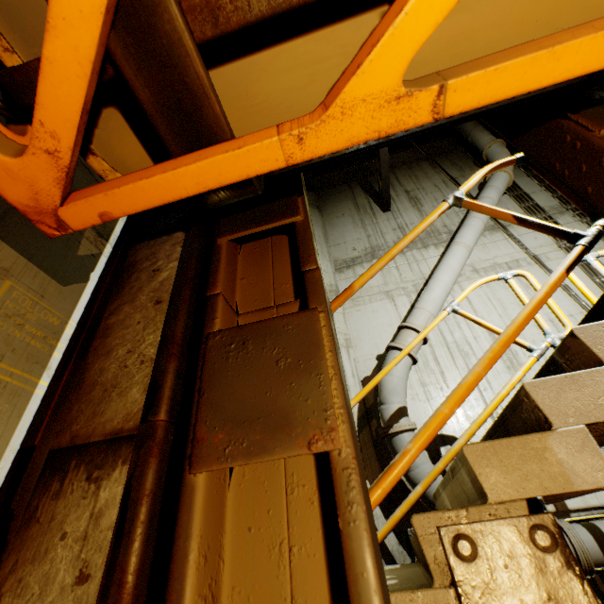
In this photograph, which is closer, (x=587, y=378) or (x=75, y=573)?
(x=75, y=573)

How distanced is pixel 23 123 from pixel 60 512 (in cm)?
138

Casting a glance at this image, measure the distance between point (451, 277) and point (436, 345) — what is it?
1.60 m

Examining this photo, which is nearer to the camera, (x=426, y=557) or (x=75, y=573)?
(x=75, y=573)

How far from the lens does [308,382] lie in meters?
0.92

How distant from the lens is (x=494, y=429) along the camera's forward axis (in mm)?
2061

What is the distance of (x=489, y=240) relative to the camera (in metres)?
8.45

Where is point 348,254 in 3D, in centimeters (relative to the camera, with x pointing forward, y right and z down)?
(953, 147, -150)

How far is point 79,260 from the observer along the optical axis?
416 centimetres

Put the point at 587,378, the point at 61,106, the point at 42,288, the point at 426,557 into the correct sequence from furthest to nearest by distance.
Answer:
the point at 42,288, the point at 587,378, the point at 426,557, the point at 61,106

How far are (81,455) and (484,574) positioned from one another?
61.5 inches

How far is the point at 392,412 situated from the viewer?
5.23 metres

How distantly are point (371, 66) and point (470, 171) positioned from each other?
38.8 ft

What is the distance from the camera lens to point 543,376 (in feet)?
6.59

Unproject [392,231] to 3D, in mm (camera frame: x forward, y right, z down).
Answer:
(9656, 2882, -2248)

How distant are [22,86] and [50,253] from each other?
362 centimetres

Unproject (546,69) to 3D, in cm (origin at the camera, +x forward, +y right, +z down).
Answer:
(88, 71, -68)

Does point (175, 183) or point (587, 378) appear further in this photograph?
point (587, 378)

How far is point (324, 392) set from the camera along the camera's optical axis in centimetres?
89

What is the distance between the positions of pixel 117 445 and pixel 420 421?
621cm

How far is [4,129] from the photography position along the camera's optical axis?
1026 mm

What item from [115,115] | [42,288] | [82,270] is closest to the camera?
[115,115]

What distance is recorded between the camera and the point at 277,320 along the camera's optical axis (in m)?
1.10
